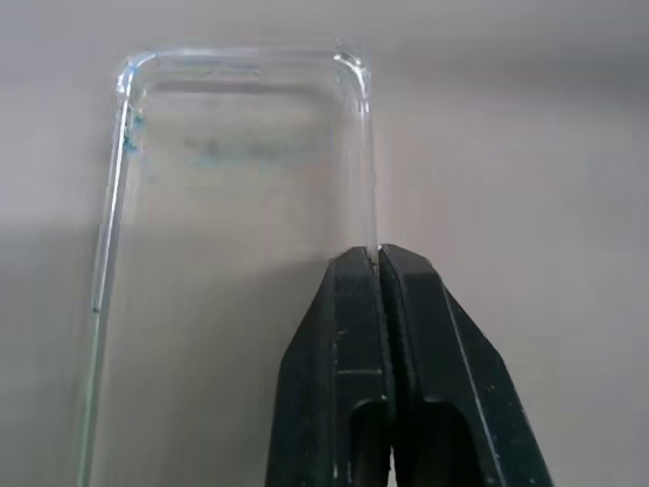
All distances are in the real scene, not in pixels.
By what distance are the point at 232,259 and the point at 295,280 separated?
17mm

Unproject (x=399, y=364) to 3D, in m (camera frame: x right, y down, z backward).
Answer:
(0.010, 0.016, -0.062)

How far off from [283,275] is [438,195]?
44 millimetres

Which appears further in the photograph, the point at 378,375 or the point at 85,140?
the point at 85,140

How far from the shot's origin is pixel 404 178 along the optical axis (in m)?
0.116

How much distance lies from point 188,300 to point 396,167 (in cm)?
6.1

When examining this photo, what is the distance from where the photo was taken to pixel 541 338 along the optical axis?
0.107m

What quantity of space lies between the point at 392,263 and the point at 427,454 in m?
0.033

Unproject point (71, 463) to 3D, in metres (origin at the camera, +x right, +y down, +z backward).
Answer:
(-0.054, 0.047, -0.097)

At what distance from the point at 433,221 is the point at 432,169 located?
0.046 ft

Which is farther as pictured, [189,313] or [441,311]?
[189,313]

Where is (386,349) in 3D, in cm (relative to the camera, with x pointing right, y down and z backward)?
(0.9, 1.5, -6.4)

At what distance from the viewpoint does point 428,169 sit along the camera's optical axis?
11.7 cm

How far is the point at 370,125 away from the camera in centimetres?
12.2

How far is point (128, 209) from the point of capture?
118 mm

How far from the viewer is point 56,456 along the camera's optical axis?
9.8 cm

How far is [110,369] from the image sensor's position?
4.17 inches

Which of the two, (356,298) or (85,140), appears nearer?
(356,298)

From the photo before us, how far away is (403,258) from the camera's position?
0.282ft

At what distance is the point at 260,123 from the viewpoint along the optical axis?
0.125 meters
